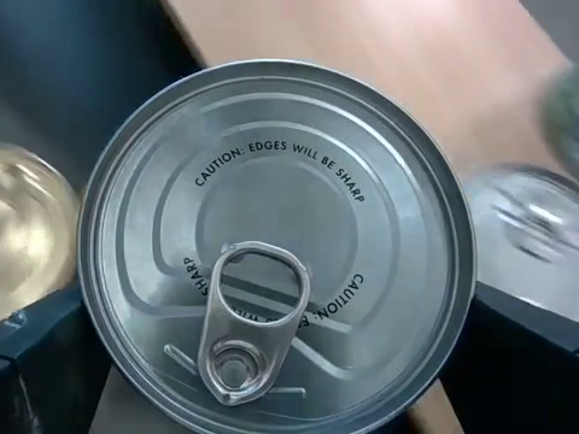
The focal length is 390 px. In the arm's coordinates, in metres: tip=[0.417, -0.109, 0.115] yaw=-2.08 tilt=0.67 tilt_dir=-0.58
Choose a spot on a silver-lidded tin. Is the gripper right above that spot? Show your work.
Silver-lidded tin: pixel (274, 246)
Where the gripper would land: (276, 284)
Error right in the image ~ -0.005 m
Error up in the image ~ 0.003 m
Image right, in the arm's axes = (cos(yaw), sin(yaw)) = (cos(-2.08), sin(-2.08)) = (-0.487, -0.873)
Image up, in the arm's axes = (-sin(yaw), cos(yaw)) = (0.873, -0.487)
Move = error right * image right + error up * image up = -0.005 * (-0.487, -0.873) + 0.003 * (0.873, -0.487) = (0.005, 0.003) m
New position = tip + move = (0.417, -0.109) + (0.005, 0.003) = (0.422, -0.106) m
Length of the move = sqrt(0.005**2 + 0.003**2) = 0.006 m
Lined up (within 0.02 m)? 0.006 < 0.02, so yes
